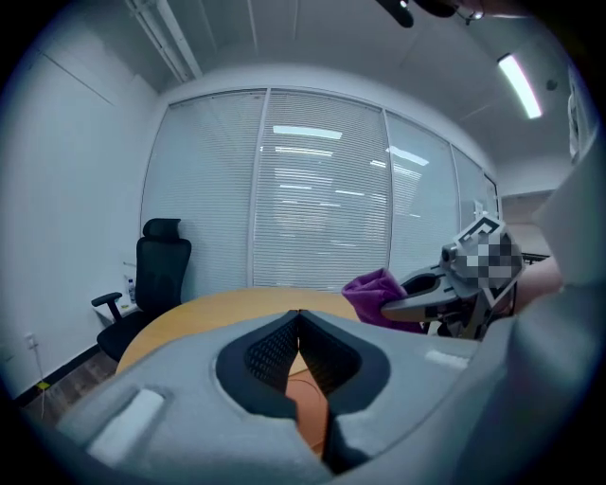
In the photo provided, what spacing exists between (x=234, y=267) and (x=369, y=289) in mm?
1049

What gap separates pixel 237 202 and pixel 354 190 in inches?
35.97

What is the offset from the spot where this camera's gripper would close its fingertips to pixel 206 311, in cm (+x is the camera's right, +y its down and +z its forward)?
(-42.7, 26.1, 41.7)

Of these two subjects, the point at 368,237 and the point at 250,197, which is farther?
the point at 368,237

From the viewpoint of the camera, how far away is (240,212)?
1009 mm

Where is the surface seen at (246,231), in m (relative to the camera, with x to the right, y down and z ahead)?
(-0.408, -0.063, 1.019)

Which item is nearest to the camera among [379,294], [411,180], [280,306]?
[379,294]

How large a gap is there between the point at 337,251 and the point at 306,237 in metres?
0.266

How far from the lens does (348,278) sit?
3.601ft

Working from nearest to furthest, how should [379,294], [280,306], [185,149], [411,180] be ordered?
[379,294]
[280,306]
[185,149]
[411,180]

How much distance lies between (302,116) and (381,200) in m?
0.989

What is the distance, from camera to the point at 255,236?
1018mm

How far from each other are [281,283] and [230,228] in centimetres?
56.5

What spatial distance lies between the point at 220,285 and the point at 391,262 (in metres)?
1.433

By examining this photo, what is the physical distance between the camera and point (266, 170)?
1.001 m

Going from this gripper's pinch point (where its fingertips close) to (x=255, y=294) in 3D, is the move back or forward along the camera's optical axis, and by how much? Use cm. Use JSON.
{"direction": "forward", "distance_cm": 67.8}

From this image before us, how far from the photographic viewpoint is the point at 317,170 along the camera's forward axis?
1.037 meters

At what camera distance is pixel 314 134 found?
3.345 feet

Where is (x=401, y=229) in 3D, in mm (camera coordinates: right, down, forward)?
(883, -92, 1114)

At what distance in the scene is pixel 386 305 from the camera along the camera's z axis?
16.9 cm

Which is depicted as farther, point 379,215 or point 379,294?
point 379,215

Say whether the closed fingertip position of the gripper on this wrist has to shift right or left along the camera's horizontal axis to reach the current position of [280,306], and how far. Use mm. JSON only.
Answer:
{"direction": "left", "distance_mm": 113}

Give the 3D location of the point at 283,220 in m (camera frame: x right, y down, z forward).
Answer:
(-0.133, -0.145, 1.032)

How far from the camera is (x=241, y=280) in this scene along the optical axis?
1.033 m

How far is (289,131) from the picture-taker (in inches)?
39.34

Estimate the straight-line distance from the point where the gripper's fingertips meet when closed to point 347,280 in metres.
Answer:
1.087

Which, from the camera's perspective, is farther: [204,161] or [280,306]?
[204,161]
